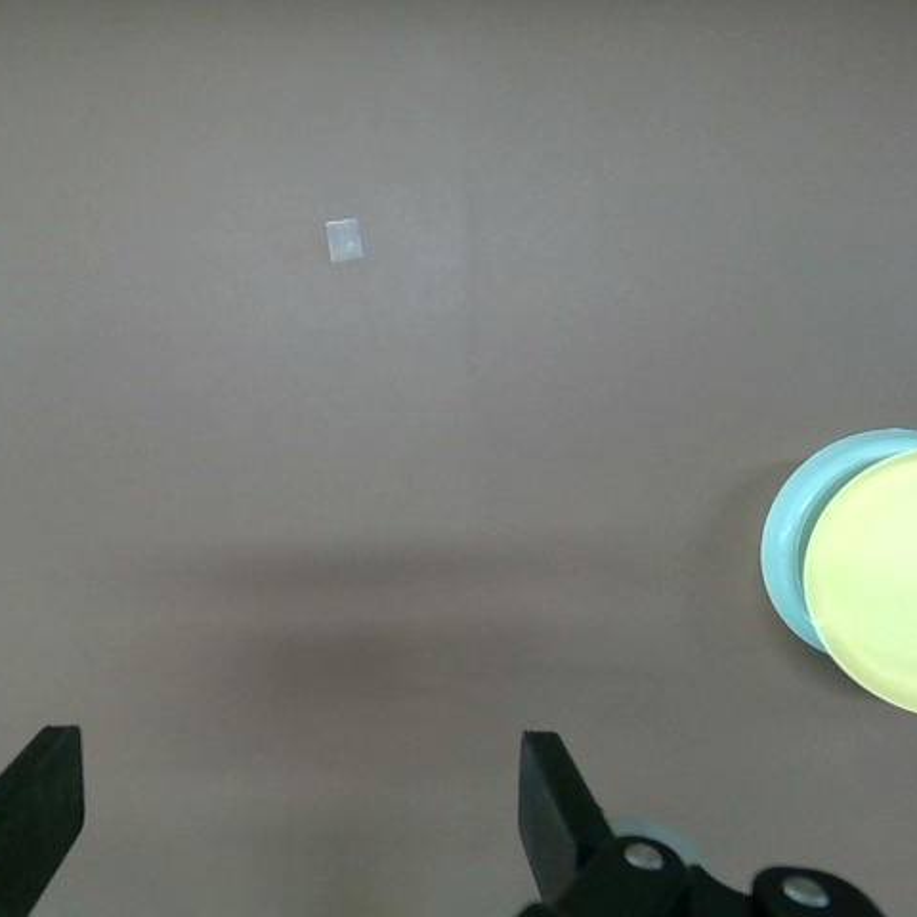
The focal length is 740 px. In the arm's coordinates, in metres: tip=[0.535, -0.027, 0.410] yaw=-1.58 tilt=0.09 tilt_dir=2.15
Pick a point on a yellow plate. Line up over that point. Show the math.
Yellow plate: at (881, 549)
Spot straight below the gripper: (378, 472)
Gap right in the picture ≈ 0.314 m
Gap up in the picture ≈ -0.036 m
Picture right, in the arm's axes = (cos(yaw), sin(yaw)) = (cos(-1.58), sin(-1.58)) = (-0.009, -1.000)
Picture up, in the arm's axes = (-sin(yaw), cos(yaw)) = (1.000, -0.009)
Move = gap right × picture right + gap up × picture up = 0.314 × (-0.009, -1.000) + (-0.036) × (1.000, -0.009) = (-0.039, -0.314) m
New position = tip + move = (0.535, -0.027) + (-0.039, -0.314) = (0.496, -0.341) m
Distance to move = √((-0.039)² + (-0.314)²) = 0.316 m
Lined up before moving (within 0.02 m)? 0.316 ≥ 0.02, so no
